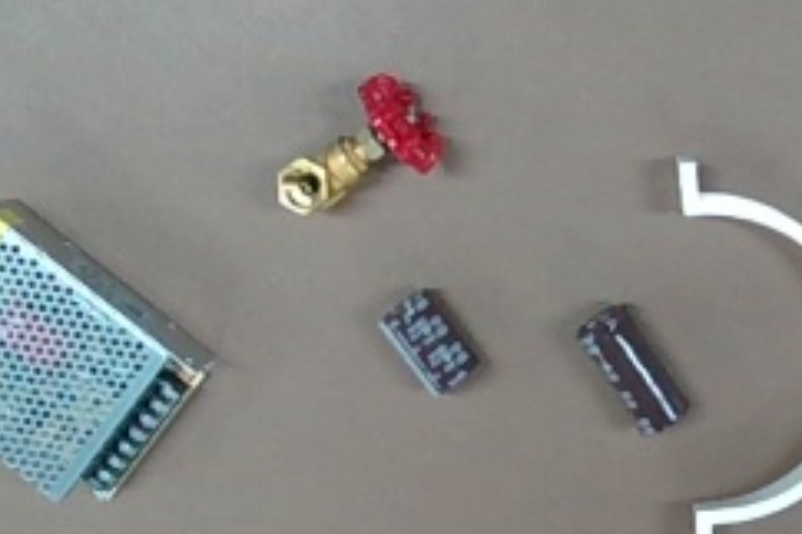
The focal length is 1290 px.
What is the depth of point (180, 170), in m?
0.64
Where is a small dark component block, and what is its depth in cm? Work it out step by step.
Pixel: (611, 333)
Endpoints: (600, 314), (668, 427)
Size in the image = sqrt((668 - 600)**2 + (427 - 314)**2) = 132 px
Actual size ~ 6.5 cm
Distance = focal length * actual size / size in the image = 1290 * 6.5 / 132 = 63.5 cm
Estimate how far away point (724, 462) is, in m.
0.66
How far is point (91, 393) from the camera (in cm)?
62.5
